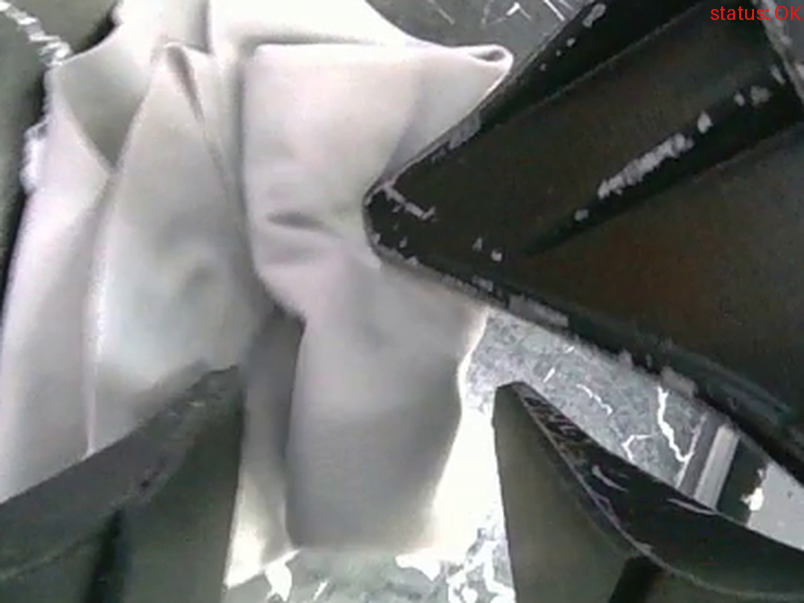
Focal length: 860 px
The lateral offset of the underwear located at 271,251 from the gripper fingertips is 1.8 centimeters left.
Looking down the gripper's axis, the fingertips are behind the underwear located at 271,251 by 2.0 centimeters.
